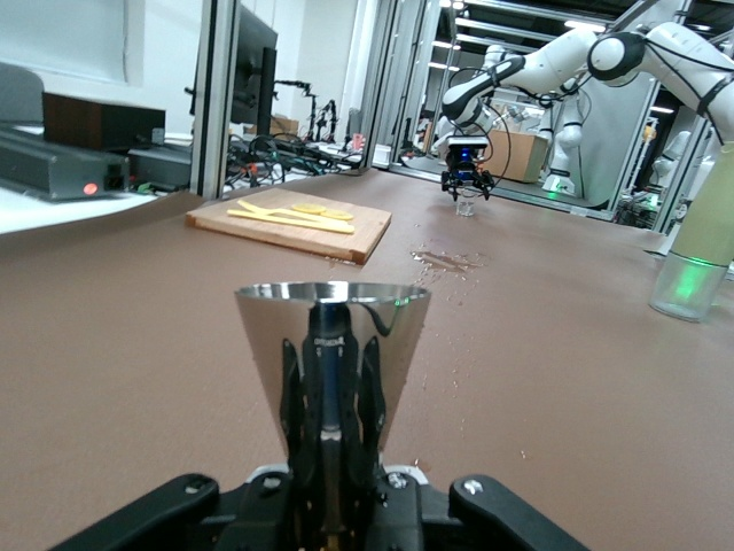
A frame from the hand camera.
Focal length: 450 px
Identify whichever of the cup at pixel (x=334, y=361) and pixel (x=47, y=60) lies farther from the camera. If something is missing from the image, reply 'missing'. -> pixel (x=47, y=60)
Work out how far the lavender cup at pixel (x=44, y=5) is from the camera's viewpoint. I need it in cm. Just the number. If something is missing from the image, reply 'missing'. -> missing
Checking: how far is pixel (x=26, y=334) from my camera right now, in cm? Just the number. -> 28.0
